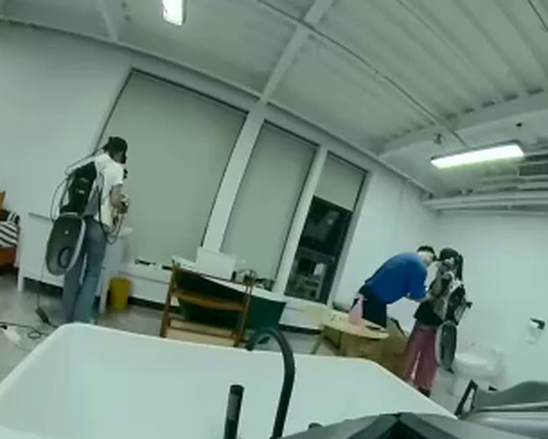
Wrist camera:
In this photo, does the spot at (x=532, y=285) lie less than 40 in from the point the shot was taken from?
no
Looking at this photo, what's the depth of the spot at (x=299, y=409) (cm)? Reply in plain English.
The spot at (x=299, y=409) is at a depth of 111.5 cm.
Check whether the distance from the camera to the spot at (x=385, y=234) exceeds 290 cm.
yes
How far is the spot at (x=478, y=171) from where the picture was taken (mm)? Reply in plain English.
The camera sees the spot at (x=478, y=171) at a depth of 3082 mm.
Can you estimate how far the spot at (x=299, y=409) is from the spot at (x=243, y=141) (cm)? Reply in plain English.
Measured in 3D, the distance from the spot at (x=243, y=141) to the spot at (x=299, y=409) is 314.4 cm.
